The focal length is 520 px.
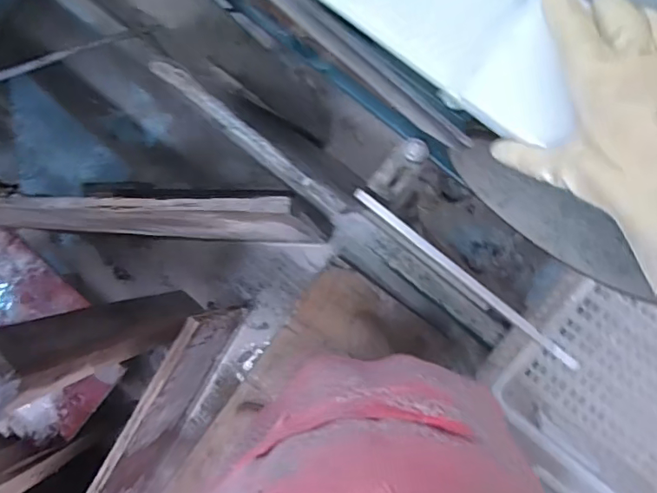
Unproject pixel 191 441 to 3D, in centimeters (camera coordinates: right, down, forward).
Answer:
(-32.2, 45.7, 119.7)

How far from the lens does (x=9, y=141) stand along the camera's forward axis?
1.33 m

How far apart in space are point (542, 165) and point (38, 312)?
0.88 metres

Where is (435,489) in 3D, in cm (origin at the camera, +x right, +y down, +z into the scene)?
(6.4, 14.7, 32.0)

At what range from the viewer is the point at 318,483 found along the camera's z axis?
1.088 feet

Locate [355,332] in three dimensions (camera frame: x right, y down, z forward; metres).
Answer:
(0.058, 0.191, 1.162)

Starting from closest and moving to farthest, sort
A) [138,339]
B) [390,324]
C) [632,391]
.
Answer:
[138,339], [632,391], [390,324]

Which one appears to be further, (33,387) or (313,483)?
(33,387)

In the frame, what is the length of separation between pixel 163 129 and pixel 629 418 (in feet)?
3.73

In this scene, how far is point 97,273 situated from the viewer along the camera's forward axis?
1.25 meters

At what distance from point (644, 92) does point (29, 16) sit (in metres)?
1.35

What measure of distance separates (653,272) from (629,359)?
0.74m

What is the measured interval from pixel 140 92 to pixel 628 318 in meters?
1.12

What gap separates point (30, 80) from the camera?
4.096 ft

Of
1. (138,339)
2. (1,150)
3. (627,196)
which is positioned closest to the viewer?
(627,196)

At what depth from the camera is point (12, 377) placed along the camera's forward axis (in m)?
0.56

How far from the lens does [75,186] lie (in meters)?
1.27

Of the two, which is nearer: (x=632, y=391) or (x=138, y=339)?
(x=138, y=339)

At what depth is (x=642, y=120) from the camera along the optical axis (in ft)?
1.03

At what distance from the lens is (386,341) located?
117.0 cm

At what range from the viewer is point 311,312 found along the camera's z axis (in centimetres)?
115.7

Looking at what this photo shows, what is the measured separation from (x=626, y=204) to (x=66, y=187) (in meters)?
1.28

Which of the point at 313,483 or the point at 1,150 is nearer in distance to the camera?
the point at 313,483
